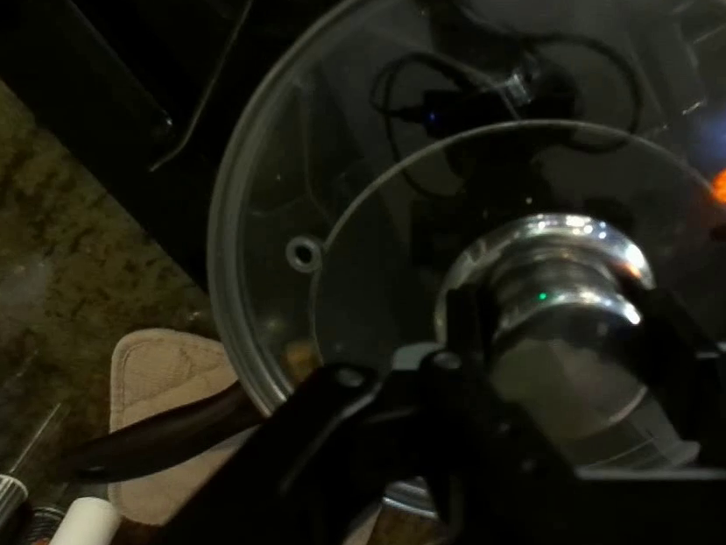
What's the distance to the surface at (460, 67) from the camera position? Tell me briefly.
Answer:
18 cm, roughly.
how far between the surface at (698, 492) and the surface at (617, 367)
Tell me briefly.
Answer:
Looks like 7 cm.
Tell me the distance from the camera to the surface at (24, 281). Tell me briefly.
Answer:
I'd estimate 44 cm.
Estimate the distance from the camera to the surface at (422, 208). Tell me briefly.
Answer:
Looks like 19 cm.
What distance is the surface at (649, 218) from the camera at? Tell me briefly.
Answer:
19 cm.
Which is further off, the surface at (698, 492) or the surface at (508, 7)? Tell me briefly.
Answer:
Farther: the surface at (508, 7)
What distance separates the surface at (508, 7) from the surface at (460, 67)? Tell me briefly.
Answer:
Roughly 2 cm in a straight line.
